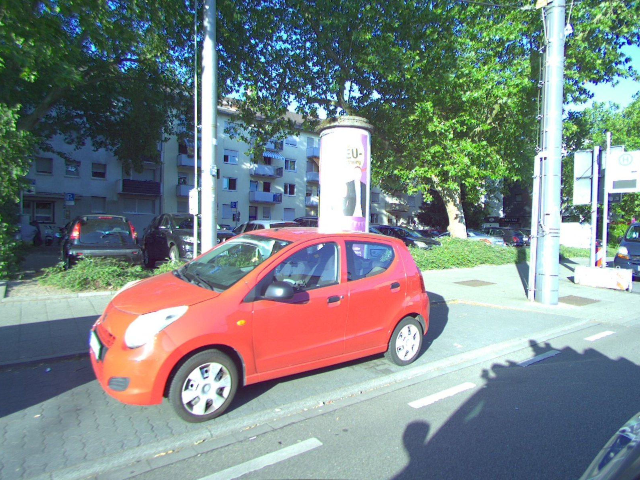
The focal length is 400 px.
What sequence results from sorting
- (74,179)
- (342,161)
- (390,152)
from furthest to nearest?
1. (74,179)
2. (390,152)
3. (342,161)

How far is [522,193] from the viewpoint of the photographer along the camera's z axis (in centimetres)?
5028

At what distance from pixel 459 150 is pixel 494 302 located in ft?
29.6

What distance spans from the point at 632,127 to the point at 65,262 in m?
47.1

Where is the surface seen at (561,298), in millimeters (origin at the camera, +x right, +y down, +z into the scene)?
(5093, 1182, 8542)

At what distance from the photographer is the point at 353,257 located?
4.90m

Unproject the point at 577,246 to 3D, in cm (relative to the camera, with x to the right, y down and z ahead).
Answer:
(1482, 34, 2330)

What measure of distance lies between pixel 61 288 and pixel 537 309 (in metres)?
8.71

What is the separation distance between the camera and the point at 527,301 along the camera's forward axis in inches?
320

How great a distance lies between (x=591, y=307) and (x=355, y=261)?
19.5 feet

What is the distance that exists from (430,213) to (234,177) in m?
20.5

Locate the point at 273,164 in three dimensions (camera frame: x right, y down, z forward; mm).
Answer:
(-5252, -8096, 44027)

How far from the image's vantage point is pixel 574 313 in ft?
24.5

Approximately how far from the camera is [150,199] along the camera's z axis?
36.4 meters

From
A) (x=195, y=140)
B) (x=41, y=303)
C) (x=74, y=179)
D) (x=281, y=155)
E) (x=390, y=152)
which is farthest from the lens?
(x=281, y=155)

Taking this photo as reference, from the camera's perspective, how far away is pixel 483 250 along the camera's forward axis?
15.6 metres

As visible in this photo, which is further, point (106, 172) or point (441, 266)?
point (106, 172)

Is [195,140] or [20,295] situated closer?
[20,295]

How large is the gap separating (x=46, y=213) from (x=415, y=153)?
30.3m

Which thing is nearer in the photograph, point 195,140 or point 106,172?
point 195,140

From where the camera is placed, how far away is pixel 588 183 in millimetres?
12317

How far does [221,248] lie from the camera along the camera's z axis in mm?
4211

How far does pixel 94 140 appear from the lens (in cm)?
3348
